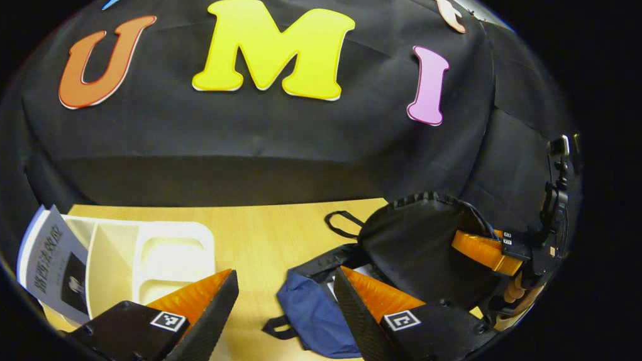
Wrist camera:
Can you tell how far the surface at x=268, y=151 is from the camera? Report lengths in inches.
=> 18.9 in
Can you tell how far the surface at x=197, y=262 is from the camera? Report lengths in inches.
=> 7.0 in
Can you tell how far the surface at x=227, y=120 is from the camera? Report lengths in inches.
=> 15.9 in
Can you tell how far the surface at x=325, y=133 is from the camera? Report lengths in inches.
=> 20.3 in
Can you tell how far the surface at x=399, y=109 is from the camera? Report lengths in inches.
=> 21.3 in
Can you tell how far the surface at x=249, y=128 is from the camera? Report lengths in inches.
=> 17.1 in
